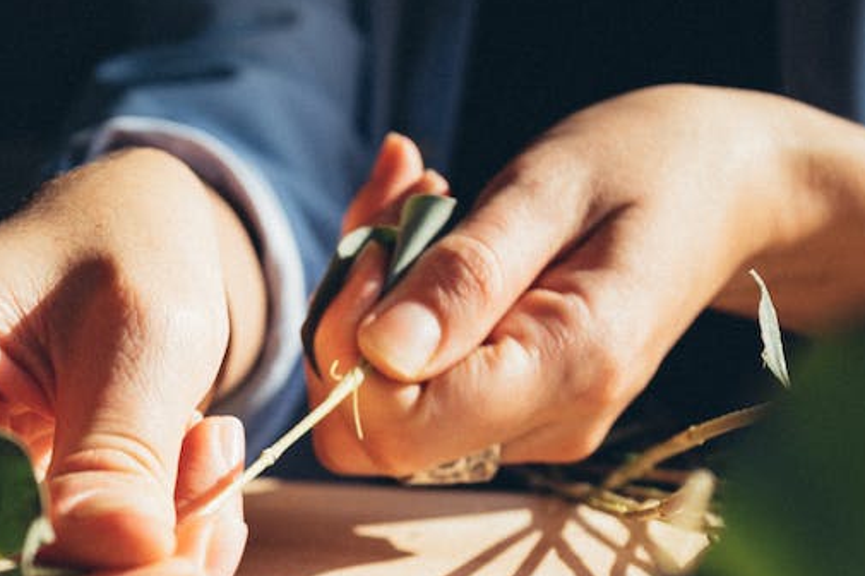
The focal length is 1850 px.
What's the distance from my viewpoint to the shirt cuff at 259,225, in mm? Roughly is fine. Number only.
480

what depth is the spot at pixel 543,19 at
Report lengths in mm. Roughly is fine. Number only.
619

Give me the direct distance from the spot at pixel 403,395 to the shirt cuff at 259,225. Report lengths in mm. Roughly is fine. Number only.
144

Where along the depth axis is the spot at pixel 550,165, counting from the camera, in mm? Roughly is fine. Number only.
377

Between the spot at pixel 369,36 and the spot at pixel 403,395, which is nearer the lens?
spot at pixel 403,395

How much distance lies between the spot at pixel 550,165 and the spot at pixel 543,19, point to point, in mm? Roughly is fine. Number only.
261

